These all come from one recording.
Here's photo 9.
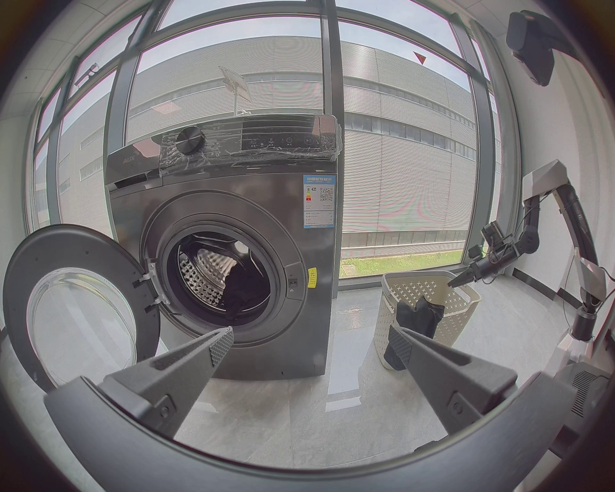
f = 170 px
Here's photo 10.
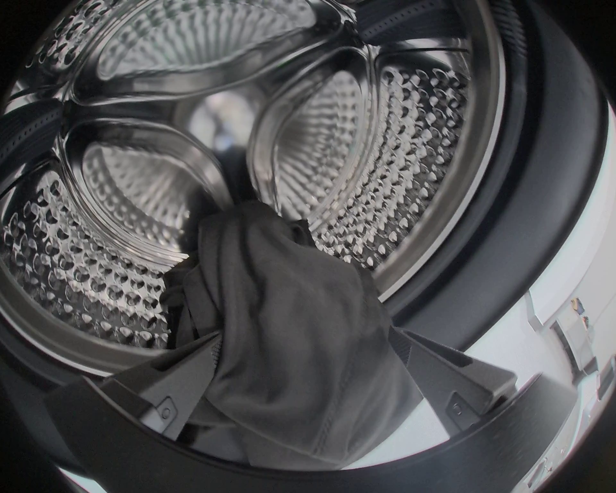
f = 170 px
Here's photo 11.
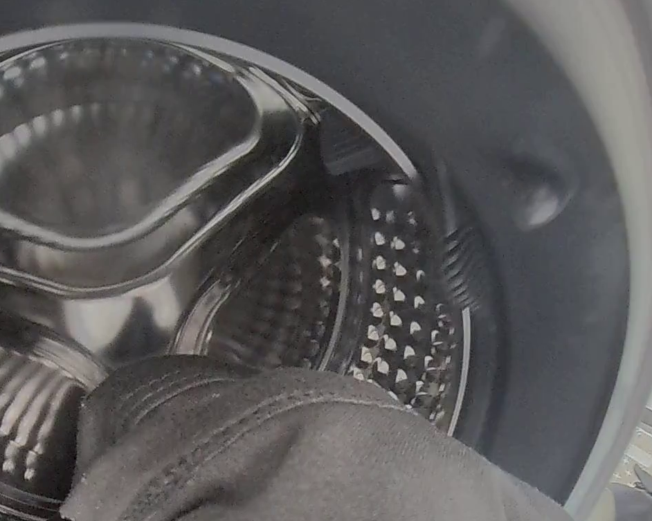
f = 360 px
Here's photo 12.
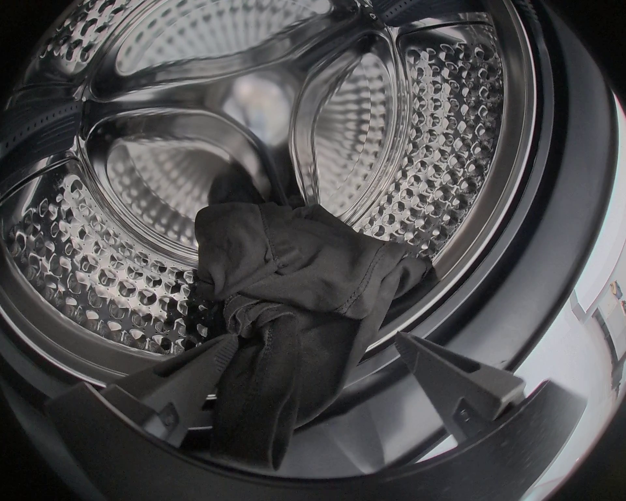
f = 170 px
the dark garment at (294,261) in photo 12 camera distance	0.128 metres
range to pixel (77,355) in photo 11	0.252 metres
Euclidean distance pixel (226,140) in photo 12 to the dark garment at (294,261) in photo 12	0.166 metres
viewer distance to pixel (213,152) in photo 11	0.305 metres
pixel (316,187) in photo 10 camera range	0.312 metres
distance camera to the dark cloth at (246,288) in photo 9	0.590 metres
